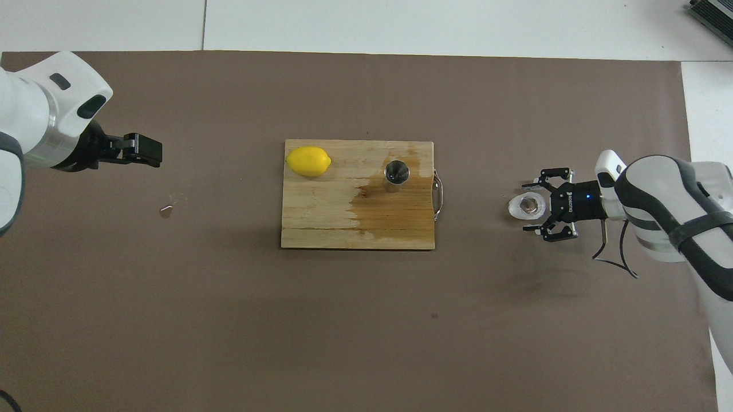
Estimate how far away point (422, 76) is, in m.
0.93
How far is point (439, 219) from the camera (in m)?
0.88
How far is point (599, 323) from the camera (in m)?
0.85
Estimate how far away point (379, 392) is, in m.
0.82
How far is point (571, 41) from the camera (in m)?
0.94
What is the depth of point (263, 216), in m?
0.88
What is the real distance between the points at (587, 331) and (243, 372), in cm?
74.4
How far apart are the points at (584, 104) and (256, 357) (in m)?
0.94
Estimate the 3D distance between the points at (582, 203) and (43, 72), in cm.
82.9
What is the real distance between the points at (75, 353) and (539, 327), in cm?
98.6
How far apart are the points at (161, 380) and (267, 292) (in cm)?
27.7
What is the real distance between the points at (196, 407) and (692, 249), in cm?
89.8
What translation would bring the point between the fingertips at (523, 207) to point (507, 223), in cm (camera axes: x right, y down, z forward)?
-3.0, 3.6, 1.8
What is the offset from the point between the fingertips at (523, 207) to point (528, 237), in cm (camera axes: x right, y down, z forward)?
1.5, 6.8, 1.1
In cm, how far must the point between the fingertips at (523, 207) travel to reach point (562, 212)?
8.9
